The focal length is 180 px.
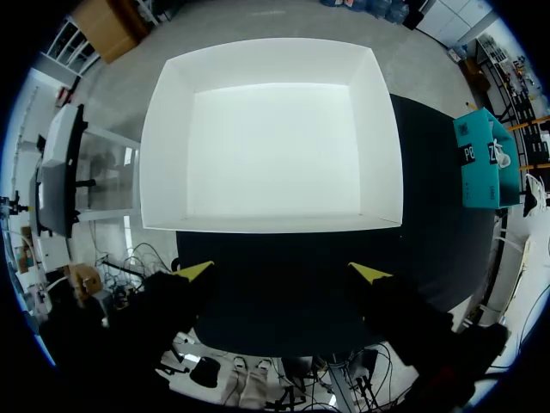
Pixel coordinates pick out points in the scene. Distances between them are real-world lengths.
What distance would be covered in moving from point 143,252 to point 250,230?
1489 mm

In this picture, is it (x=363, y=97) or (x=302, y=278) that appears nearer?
(x=363, y=97)

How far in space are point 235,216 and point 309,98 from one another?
0.966ft

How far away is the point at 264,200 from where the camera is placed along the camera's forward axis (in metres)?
0.349

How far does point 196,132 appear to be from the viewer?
1.139ft

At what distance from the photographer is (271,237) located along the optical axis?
353 mm

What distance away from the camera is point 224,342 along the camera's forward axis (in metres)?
0.364

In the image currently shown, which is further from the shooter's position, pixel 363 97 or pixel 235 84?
pixel 235 84

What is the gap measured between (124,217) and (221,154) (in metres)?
1.498

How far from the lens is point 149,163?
229 millimetres

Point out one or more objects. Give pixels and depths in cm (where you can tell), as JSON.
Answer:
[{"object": "white box", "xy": [378, 147], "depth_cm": 26.0}, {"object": "teal shoebox", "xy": [477, 164]}]

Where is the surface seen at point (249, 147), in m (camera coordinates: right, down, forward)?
(-0.058, -0.110, 0.346)

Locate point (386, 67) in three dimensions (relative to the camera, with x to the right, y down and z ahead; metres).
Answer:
(0.907, -1.140, 0.996)

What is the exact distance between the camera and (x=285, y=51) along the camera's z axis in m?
0.248

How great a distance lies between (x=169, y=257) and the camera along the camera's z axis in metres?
1.154

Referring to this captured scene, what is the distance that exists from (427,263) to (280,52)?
61.0 centimetres

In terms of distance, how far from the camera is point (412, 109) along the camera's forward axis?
0.341 meters
